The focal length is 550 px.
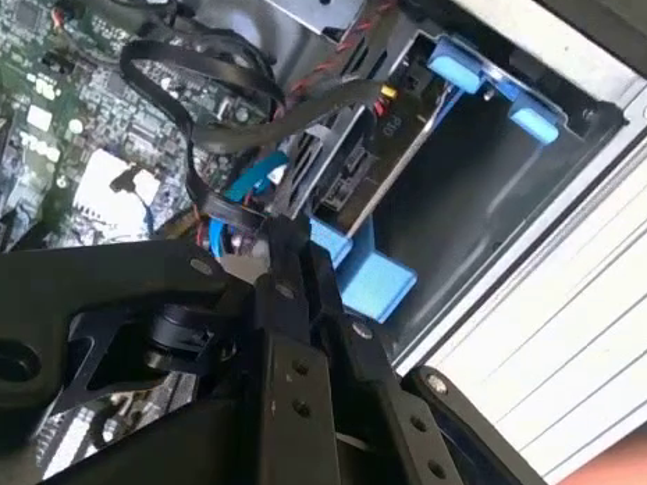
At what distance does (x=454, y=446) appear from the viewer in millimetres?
108

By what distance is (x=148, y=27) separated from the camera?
310 mm

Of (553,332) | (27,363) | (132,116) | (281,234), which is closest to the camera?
(27,363)

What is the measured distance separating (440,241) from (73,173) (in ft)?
0.773

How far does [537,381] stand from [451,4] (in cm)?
35.0

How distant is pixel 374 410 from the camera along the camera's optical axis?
97 millimetres

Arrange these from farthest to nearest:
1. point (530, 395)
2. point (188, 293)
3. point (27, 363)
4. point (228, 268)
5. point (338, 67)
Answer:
point (530, 395) > point (338, 67) > point (228, 268) > point (188, 293) > point (27, 363)

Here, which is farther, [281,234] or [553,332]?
[553,332]

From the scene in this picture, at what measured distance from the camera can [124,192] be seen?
343 mm

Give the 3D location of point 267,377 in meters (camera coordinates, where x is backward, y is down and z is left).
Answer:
(-0.086, 0.021, 0.009)

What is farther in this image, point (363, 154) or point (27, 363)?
point (363, 154)

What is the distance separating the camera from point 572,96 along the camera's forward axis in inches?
7.17

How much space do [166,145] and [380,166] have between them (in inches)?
7.00

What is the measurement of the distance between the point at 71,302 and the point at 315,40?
10.47 inches

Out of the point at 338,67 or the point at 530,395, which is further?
the point at 530,395

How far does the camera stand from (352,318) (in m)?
0.127

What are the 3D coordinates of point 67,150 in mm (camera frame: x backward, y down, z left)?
(-337, -58, 161)

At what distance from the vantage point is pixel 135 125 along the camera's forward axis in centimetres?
32.9

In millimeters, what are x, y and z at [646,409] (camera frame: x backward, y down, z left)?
(-458, 135, -260)

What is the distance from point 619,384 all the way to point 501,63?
0.358 meters

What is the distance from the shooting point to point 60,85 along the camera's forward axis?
31.9 cm

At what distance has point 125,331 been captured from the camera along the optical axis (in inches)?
4.03

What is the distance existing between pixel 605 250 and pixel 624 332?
0.248ft
